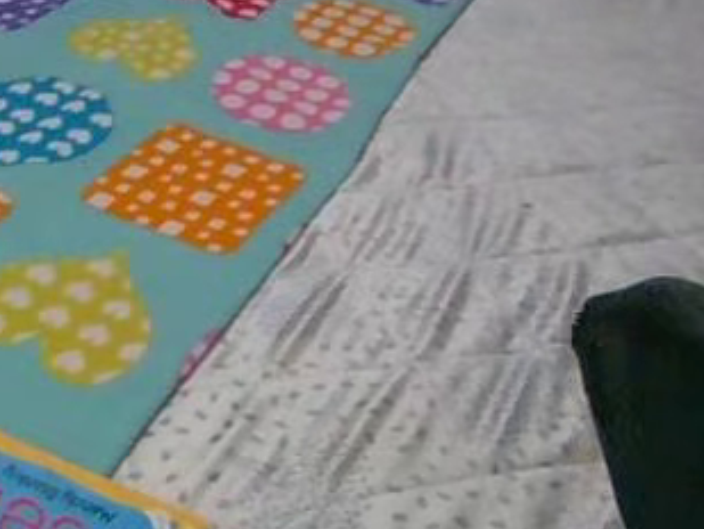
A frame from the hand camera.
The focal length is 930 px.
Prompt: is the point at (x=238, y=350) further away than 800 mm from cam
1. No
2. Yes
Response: 1

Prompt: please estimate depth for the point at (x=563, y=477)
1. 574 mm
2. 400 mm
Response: 1

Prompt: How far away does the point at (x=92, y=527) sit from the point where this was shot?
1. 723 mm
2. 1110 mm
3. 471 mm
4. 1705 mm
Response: 3

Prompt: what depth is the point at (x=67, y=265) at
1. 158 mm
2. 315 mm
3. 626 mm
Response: 3

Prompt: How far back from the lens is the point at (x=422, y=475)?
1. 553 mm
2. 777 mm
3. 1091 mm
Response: 1

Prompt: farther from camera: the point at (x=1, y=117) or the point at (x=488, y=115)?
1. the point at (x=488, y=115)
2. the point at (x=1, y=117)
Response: 1

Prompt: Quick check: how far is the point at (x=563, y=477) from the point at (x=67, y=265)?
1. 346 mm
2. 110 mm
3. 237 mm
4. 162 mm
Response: 1

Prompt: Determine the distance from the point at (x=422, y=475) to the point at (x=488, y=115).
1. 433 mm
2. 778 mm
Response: 1

